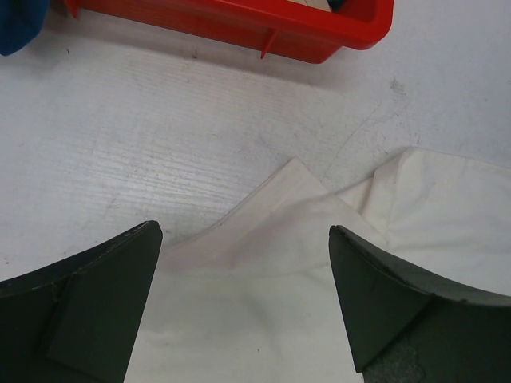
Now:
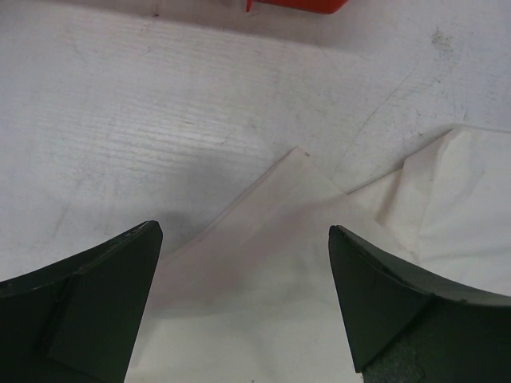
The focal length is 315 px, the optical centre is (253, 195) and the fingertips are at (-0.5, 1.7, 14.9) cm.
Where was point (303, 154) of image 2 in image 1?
[300, 162]
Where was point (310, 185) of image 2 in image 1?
[305, 186]
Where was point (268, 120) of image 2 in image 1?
[274, 136]
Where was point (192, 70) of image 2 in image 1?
[219, 97]
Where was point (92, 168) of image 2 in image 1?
[138, 165]
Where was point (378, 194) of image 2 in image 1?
[356, 194]
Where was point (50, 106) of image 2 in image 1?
[111, 117]
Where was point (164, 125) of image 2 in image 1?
[196, 136]
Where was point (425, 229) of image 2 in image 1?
[393, 223]
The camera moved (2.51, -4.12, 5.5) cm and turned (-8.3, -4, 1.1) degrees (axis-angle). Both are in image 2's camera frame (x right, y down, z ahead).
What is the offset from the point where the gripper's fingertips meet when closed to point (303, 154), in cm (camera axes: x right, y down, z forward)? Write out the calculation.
In image 1: (300, 162)
Lens distortion: small
With the camera's turn undone = (300, 162) rotated by (8.3, 4, -1.1) degrees = (323, 113)
Disparity in y = 113 - 154 = -41 px
Pixels from centre = 113 - 195 = -82 px
Depth = (focal length · move down - pixels from centre · move ahead) / disparity = (315 · (-4.12) - (-82) · 5.5) / (-41) = (-1297.8 - (-451)) / (-41) = -846.8 / (-41) = 20.7 cm
Right of the camera = (x - centre x) · depth / focal length = (303 - 253) · 20.7 / 315 = 3.3 cm
Down from the camera = (y - centre y) · depth / focal length = (154 - 195) · 20.7 / 315 = -2.7 cm
From the fingertips = (right, down, depth) - fingertips = (3.3, -2.7, 20.7) - (-0.5, 1.7, 14.9) = (3.8, -4.4, 5.8) cm
Is that point where the fingertips would close? no
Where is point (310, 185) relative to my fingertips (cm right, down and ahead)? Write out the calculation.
In image 1: (305, 186)
Lens distortion: small
With the camera's turn undone = (305, 186) rotated by (8.3, 4, -1.1) degrees = (328, 138)
Disparity in y = 138 - 185 = -47 px
Pixels from centre = 138 - 195 = -57 px
Depth = (focal length · move down - pixels from centre · move ahead) / disparity = (315 · (-4.12) - (-57) · 5.5) / (-47) = (-1297.8 - (-313.5)) / (-47) = -984.3 / (-47) = 20.9 cm
Right of the camera = (x - centre x) · depth / focal length = (310 - 253) · 20.9 / 315 = 3.8 cm
Down from the camera = (y - centre y) · depth / focal length = (185 - 195) · 20.9 / 315 = -0.7 cm
From the fingertips = (right, down, depth) - fingertips = (3.8, -0.7, 20.9) - (-0.5, 1.7, 14.9) = (4.3, -2.4, 6.0) cm
Is that point where the fingertips would close? no
